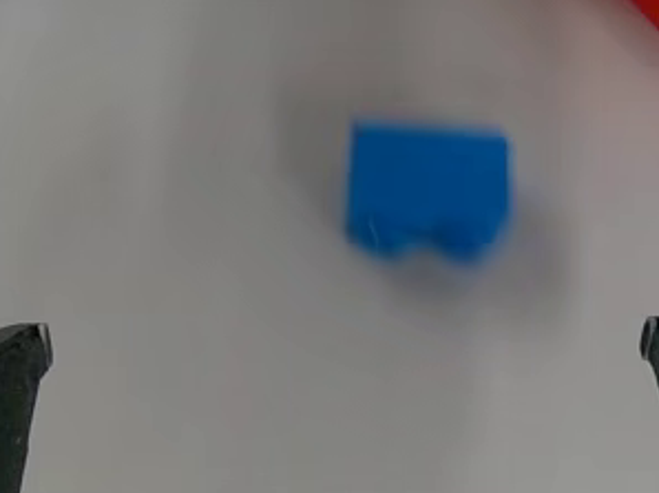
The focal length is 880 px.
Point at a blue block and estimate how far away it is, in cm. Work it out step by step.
Position in the image: (432, 186)
Endpoints: (348, 186), (511, 199)
Size in the image = √((511 − 348)² + (199 − 186)²) = 164 px
Physical size ≈ 3.1 cm
Distance from the camera = focal length × physical size / size in the image = 880 × 3.1 / 164 = 16.6 cm
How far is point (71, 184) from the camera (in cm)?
18.9
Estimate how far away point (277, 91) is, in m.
0.196
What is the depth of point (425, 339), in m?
0.173
